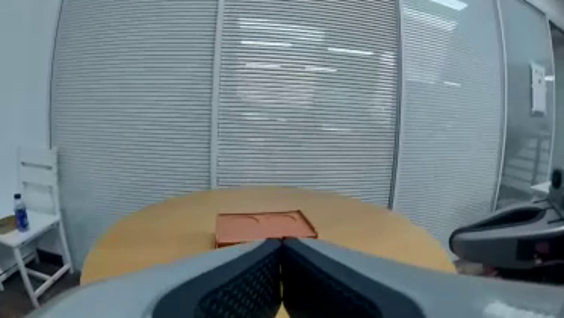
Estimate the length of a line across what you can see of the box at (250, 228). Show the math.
True span ~ 25.5 cm
Opposite edges: (214, 231), (314, 225)
Apparent span = sqrt((314 - 214)**2 + (231 - 225)**2) = 100 px
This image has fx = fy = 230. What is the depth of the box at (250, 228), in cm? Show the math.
Depth = focal length * true span / apparent span = 230 * 25.5 / 100 = 58.6 cm
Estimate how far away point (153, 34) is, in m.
1.129
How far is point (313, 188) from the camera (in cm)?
129.6
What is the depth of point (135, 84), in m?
1.129
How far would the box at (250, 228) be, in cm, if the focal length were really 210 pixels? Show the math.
Depth = focal length * true span / apparent span = 210 * 25.5 / 100 = 53.5 cm
